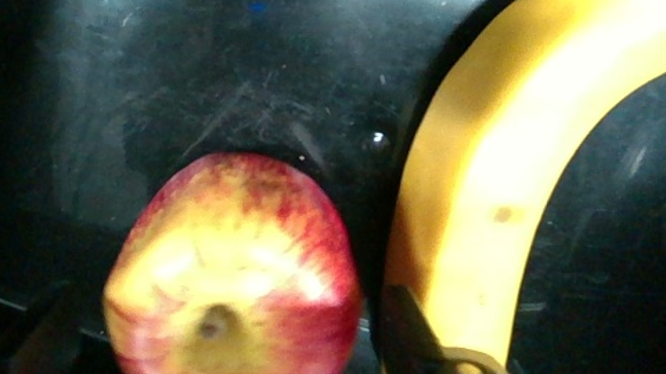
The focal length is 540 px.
Q: To turn away from the banana, should the wrist camera pan left or right?
A: left
Q: In an image editor, if I drag the gripper horizontally until it overlaps the banana, which direction, left or right, do I drag?
A: right
Q: Suppose the right side of the image were blacked out. Would the apple be hidden?
A: no
Q: Is there more horizontal room between the apple and the left edge of the photo than between it and the right edge?
A: no
